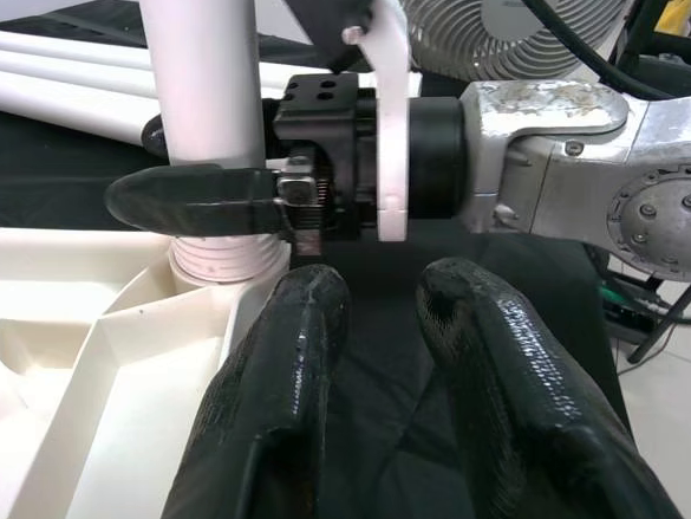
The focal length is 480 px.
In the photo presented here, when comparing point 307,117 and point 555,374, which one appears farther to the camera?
point 307,117

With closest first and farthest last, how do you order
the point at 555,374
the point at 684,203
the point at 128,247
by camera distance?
1. the point at 555,374
2. the point at 684,203
3. the point at 128,247

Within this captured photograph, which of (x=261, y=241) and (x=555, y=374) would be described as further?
(x=261, y=241)

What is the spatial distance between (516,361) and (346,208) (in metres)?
0.12

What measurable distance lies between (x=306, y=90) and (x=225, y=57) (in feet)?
0.11

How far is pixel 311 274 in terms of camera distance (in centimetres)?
8.9

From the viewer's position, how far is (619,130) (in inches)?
6.17

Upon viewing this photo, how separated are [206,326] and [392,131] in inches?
4.38

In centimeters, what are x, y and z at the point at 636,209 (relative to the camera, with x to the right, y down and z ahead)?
(9.6, -1.7, 16.0)

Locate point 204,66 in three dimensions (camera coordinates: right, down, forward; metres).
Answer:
(-0.045, -0.062, 0.153)

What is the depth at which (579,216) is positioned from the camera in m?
0.17

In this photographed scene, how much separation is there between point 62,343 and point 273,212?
0.11 metres

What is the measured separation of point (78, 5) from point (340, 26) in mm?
607

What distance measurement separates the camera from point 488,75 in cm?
49.8

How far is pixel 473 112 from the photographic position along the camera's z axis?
0.546 feet

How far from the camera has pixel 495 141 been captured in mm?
157

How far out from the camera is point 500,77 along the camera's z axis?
49.9 centimetres

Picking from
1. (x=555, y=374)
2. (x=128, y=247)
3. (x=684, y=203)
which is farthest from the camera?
(x=128, y=247)

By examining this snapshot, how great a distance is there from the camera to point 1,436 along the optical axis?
180mm

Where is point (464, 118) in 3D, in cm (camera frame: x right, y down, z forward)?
(4.3, -5.0, 17.1)

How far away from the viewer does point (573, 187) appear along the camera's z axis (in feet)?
0.53

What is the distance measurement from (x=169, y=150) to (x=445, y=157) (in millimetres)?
100
